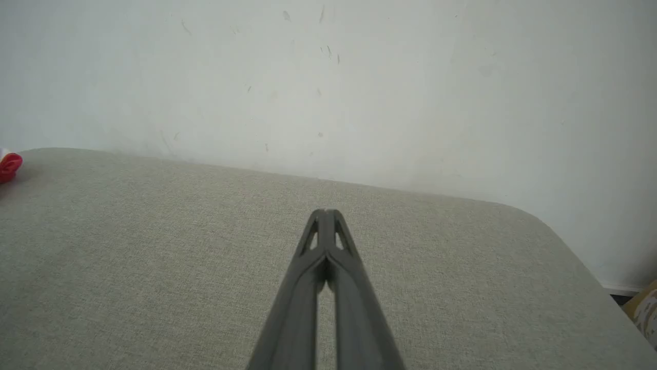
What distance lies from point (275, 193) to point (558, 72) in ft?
1.700

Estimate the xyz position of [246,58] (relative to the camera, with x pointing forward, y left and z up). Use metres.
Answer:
(0.480, 0.154, 0.240)

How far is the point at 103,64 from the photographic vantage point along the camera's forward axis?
1.734ft

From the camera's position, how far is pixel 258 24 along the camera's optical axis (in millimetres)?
443

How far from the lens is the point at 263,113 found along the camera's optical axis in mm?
540

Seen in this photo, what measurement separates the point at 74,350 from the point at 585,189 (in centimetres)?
83.4

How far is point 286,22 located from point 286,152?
257mm

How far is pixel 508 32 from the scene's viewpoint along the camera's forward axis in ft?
1.295

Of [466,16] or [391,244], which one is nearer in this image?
[391,244]

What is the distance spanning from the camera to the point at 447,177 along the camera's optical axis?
0.557 m

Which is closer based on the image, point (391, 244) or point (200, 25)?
point (391, 244)

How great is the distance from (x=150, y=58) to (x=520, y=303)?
735 millimetres

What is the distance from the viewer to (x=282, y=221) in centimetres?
34.6

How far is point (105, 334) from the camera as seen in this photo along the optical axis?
0.685 ft

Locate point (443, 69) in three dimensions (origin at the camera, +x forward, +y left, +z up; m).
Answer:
(0.440, -0.205, 0.202)

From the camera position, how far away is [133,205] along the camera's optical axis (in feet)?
1.146

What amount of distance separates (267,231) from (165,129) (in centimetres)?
45.9

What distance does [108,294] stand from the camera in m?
0.236

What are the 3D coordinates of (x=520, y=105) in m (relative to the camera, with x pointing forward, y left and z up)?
(0.450, -0.354, 0.144)

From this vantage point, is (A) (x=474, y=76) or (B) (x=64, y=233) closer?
(B) (x=64, y=233)

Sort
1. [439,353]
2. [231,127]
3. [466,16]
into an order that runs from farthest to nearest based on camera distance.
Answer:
[231,127]
[466,16]
[439,353]

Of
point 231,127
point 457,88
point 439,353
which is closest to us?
point 439,353

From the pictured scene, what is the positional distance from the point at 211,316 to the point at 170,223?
0.490ft
